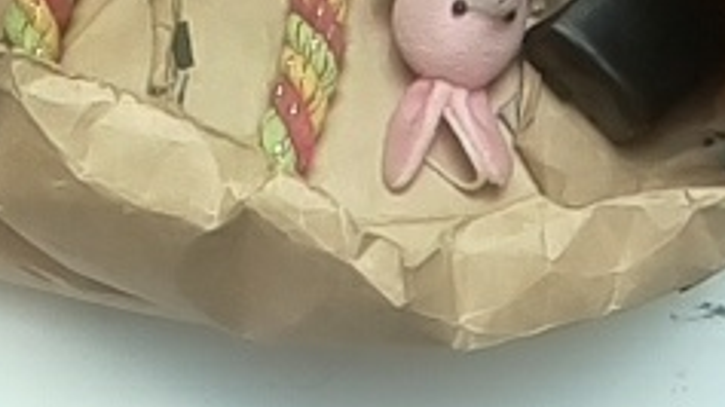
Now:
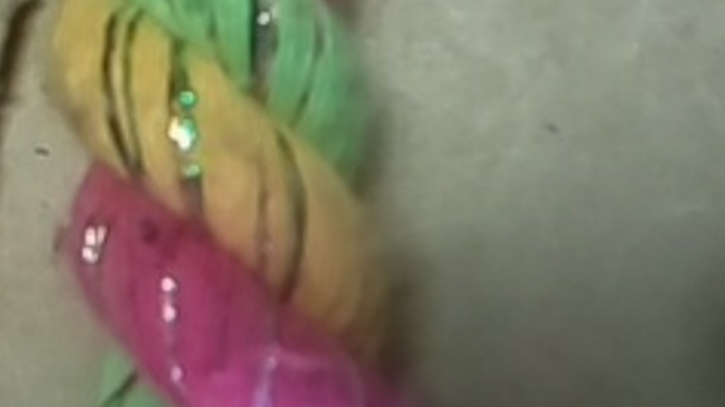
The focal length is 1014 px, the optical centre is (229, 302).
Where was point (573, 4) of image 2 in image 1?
out of view
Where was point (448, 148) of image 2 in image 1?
out of view
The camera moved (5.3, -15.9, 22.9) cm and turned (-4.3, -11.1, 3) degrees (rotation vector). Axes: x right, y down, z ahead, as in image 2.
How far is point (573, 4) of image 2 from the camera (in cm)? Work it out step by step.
Match in image 1: out of view, so can't triangulate
Depth ≈ 6.2 cm
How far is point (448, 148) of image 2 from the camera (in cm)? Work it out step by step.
Match in image 1: out of view, so can't triangulate
Depth ≈ 6.3 cm
